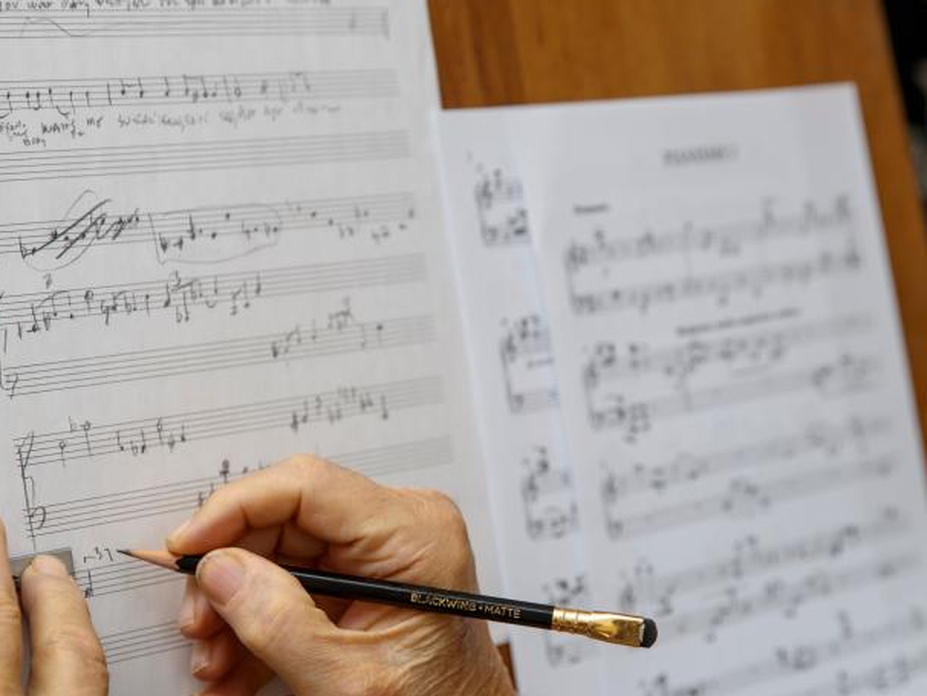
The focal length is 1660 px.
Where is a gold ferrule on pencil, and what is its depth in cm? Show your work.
Location: (600, 626)
Opposite edges: (551, 617), (641, 634)
Size in the image = sqrt((641 - 551)^2 + (634 - 617)^2) = 92 px
Physical size: about 3.1 cm
Distance = focal length * physical size / size in the image = 1660 * 3.1 / 92 = 55.9 cm
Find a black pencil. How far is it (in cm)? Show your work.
Location: (448, 600)
Opposite edges: (118, 549), (655, 632)
Size in the image = sqrt((655 - 118)^2 + (632 - 549)^2) = 543 px
Physical size: about 18.6 cm
Distance = focal length * physical size / size in the image = 1660 * 18.6 / 543 = 56.9 cm
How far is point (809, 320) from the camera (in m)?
0.807
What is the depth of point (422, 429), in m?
0.673
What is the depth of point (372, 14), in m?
0.673
